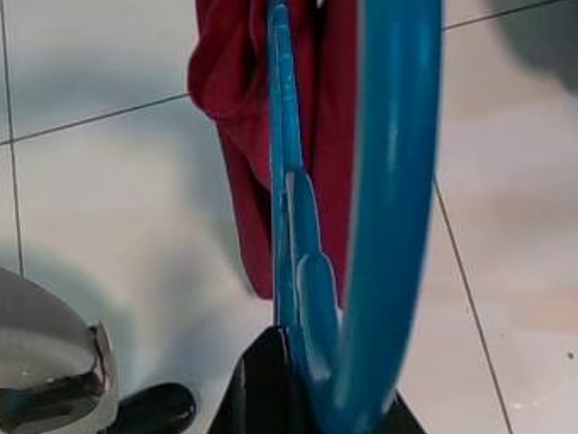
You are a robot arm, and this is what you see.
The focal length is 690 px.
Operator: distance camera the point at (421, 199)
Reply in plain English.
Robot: Depth: 6.0 centimetres.
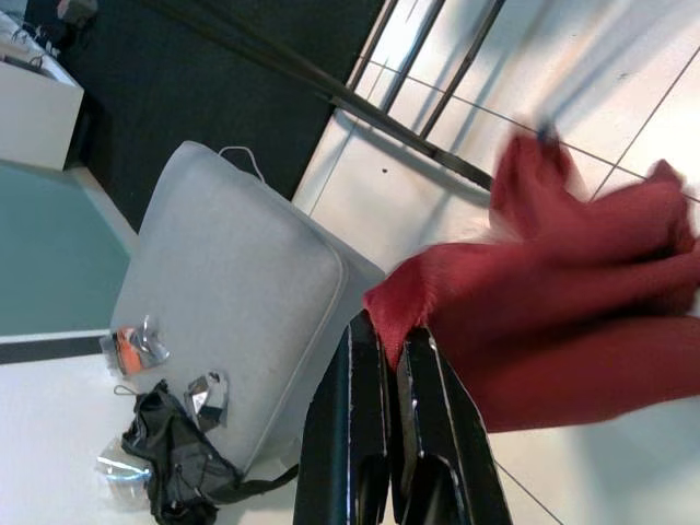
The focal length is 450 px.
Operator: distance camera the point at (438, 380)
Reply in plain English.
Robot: Depth: 7.7 centimetres.
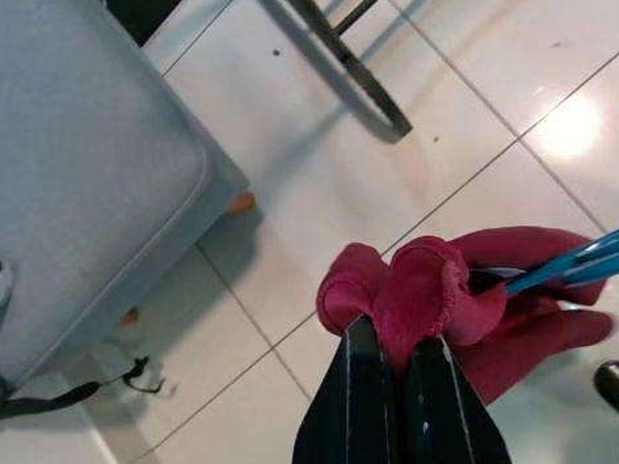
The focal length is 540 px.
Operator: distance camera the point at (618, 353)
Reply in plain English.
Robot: Depth: 79.6 centimetres.
